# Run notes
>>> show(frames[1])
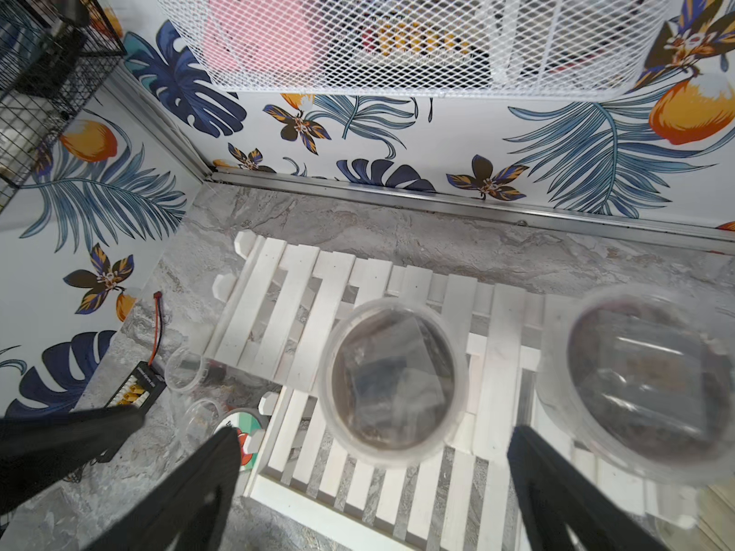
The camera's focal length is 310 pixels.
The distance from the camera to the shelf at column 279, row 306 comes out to 243 millimetres.
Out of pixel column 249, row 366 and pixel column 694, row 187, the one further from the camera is pixel column 694, row 187.
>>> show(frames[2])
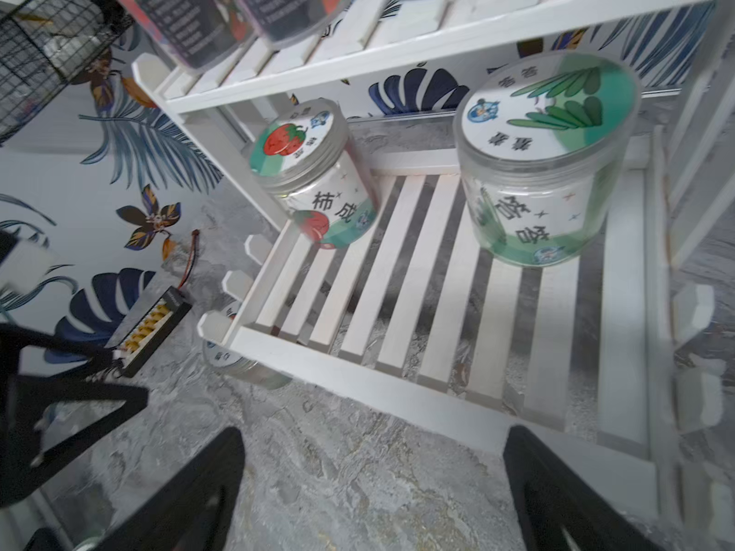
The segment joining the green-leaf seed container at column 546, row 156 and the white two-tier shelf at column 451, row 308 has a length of 106 millimetres.
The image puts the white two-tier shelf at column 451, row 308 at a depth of 211 millimetres.
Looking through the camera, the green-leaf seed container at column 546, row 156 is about 135 millimetres away.
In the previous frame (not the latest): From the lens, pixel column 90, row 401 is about 578 millimetres away.
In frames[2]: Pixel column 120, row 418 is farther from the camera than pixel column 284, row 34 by 103 millimetres.
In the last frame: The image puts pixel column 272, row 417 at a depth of 375 millimetres.
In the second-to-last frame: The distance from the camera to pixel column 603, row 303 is 129 millimetres.
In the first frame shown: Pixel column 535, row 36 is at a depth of 210 millimetres.
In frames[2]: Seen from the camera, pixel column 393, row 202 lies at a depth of 286 millimetres.
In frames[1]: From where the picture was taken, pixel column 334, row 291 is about 238 millimetres away.
